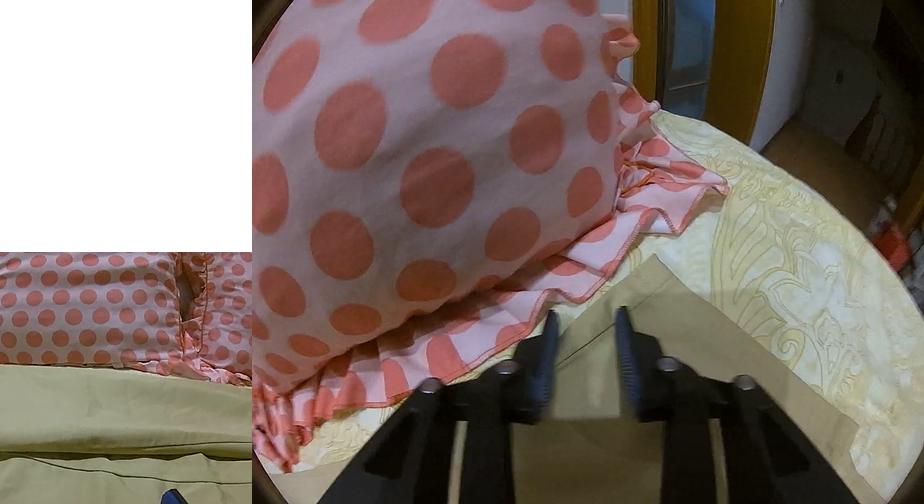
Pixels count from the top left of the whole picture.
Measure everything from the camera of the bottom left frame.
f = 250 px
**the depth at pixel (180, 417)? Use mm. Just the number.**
292

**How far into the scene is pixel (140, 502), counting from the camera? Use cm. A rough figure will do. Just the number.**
16

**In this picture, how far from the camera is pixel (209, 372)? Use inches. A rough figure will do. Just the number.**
17

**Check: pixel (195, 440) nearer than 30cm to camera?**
Yes.

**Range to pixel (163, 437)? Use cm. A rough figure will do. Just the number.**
22

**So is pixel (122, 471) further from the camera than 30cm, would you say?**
No.

